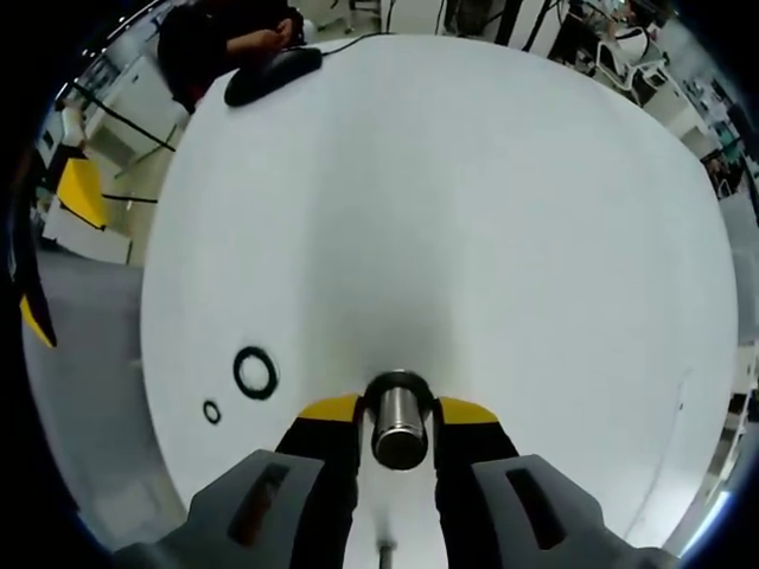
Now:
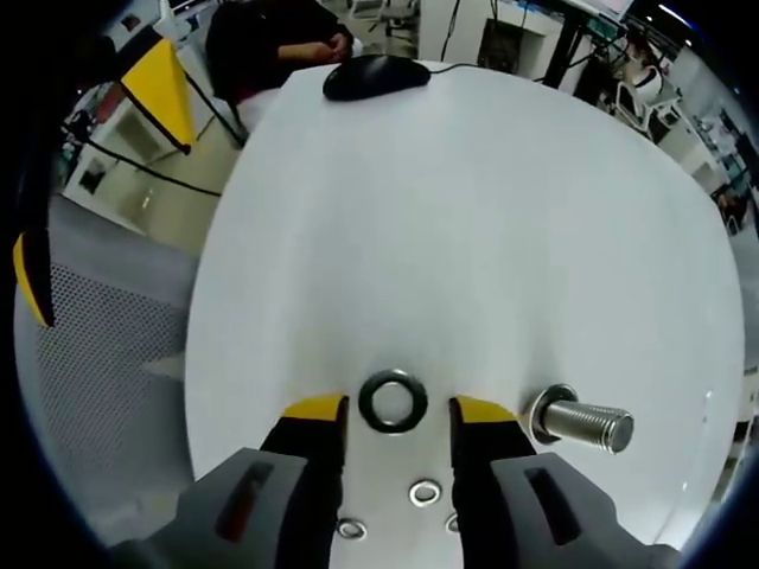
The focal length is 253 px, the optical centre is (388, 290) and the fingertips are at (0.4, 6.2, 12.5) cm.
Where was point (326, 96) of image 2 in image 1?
[227, 103]
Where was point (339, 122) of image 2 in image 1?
[240, 126]
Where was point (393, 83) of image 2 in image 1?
[288, 74]
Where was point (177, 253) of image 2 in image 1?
[132, 271]
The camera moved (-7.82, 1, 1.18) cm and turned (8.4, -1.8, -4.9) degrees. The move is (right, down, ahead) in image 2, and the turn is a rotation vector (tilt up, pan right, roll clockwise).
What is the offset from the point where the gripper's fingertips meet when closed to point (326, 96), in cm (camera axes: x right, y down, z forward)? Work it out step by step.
In image 1: (227, 103)
Lens distortion: too large to triangulate
Estimated depth ≈ 18.3 cm
Right of the camera ≈ -5.9 cm
Down from the camera ≈ -18.5 cm
Offset = (right, down, depth) − fingertips = (-5.9, -18.5, 18.3) − (0.4, 6.2, 12.5) = (-6.3, -24.7, 5.8) cm
Between the fingers? no
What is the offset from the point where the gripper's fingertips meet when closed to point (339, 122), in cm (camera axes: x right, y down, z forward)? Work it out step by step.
In image 1: (240, 126)
Lens distortion: too large to triangulate
Estimated depth ≈ 17.8 cm
Right of the camera ≈ -4.1 cm
Down from the camera ≈ -14.3 cm
Offset = (right, down, depth) − fingertips = (-4.1, -14.3, 17.8) − (0.4, 6.2, 12.5) = (-4.5, -20.5, 5.3) cm
Between the fingers? no
